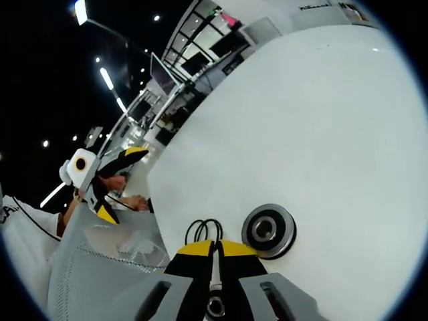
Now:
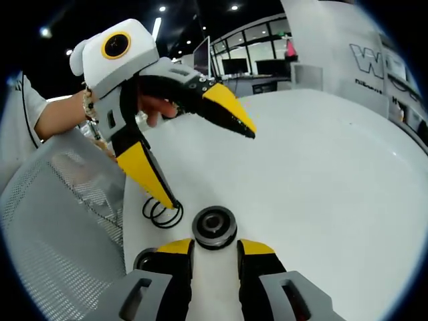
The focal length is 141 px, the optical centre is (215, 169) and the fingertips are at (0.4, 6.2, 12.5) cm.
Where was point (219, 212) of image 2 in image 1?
[266, 213]
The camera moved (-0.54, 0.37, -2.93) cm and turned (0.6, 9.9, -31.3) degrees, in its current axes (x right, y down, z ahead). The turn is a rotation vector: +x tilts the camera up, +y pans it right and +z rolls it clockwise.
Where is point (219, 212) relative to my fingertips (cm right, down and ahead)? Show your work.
Same point in image 1: (266, 213)
Lens distortion: too large to triangulate
Depth by eye ≈ 13.1 cm
Right of the camera = (x − centre x) × depth ÷ focal length = (219 − 215) × 13.1 ÷ 141 = 0.4 cm
Down from the camera = (y − centre y) × depth ÷ focal length = (212 − 169) × 13.1 ÷ 141 = 4.0 cm
From the fingertips = (right, down, depth) − fingertips = (0.4, 4.0, 13.1) − (0.4, 6.2, 12.5) = (0.0, -2.2, 0.6) cm
Between the fingers? no
